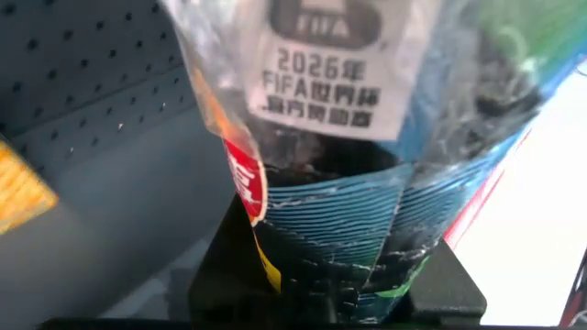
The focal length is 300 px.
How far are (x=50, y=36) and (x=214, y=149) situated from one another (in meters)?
0.155

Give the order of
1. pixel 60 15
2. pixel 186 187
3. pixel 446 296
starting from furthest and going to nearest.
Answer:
pixel 186 187
pixel 60 15
pixel 446 296

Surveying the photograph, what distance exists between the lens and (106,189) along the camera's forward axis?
255mm

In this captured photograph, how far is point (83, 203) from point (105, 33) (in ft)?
0.444

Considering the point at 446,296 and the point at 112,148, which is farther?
the point at 112,148

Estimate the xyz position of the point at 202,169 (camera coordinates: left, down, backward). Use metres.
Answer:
(0.089, 0.000, -0.292)

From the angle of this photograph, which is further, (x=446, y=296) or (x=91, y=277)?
(x=91, y=277)

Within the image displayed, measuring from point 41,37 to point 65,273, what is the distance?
0.162 meters

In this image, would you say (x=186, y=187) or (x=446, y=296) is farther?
(x=186, y=187)

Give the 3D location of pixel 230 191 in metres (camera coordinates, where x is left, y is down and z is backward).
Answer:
(0.058, 0.021, -0.280)

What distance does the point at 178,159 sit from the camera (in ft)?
0.958

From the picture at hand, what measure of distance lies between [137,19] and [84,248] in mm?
183

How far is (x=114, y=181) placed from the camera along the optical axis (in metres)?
0.261

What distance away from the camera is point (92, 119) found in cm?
25.1

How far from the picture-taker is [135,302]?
206 millimetres

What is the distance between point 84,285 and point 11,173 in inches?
3.56

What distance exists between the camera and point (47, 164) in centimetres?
24.1

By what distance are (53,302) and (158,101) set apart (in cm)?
18.4

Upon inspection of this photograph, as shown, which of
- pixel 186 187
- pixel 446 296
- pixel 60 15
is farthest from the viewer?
pixel 186 187

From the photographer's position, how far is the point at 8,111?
20.4 centimetres

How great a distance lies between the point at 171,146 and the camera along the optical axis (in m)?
0.300

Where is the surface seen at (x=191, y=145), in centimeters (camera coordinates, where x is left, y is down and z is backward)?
(10.5, -2.4, -30.8)

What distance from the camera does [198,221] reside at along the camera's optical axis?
0.254 meters
